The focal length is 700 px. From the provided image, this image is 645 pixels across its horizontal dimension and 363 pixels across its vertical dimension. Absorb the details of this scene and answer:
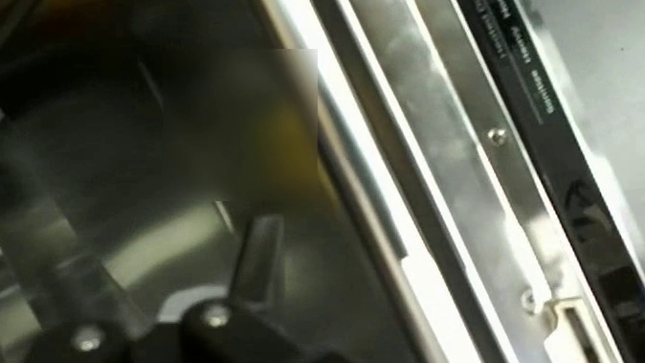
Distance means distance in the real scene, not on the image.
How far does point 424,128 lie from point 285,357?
155mm

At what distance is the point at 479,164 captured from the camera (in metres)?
0.252

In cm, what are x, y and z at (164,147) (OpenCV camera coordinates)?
(-7.6, -1.6, 34.1)

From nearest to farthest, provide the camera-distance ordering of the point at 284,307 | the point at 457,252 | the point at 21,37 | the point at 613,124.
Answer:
the point at 457,252 → the point at 284,307 → the point at 21,37 → the point at 613,124

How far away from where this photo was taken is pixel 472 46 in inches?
9.66

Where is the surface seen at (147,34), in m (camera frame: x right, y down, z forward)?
(-0.077, -0.065, 0.311)

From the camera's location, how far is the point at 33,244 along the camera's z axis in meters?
0.646

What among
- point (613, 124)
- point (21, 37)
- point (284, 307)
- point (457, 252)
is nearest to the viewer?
point (457, 252)

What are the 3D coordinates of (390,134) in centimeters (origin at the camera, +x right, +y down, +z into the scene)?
(2.4, -1.6, 24.0)

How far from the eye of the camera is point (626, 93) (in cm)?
99.0

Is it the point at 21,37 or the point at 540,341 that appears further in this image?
the point at 21,37

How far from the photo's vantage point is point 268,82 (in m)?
0.260

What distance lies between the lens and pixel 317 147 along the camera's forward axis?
0.253m

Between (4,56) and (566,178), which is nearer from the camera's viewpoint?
(566,178)

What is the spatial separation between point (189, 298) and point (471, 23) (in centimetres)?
22.6

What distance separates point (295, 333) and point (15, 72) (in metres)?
0.272

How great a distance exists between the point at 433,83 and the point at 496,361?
0.100m

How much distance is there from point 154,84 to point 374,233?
0.138 m

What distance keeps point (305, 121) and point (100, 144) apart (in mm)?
189

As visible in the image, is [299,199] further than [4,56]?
No

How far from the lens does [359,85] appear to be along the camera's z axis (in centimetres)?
24.0

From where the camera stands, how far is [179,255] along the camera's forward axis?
1.236 feet

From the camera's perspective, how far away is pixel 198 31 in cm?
28.0
